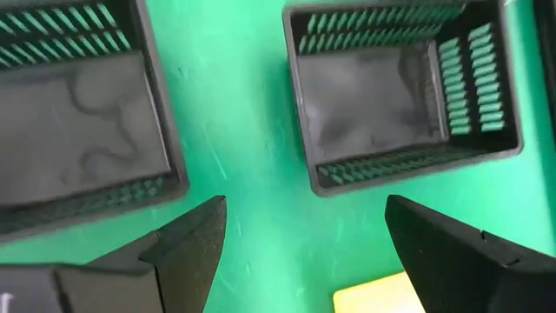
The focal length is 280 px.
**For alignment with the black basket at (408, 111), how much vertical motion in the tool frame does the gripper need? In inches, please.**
Up 0.4 inches

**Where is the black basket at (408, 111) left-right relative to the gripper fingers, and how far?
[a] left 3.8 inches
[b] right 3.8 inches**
[b] right 3.8 inches

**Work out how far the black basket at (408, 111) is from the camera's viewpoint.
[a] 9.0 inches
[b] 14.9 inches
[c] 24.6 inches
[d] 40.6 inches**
[a] 9.0 inches

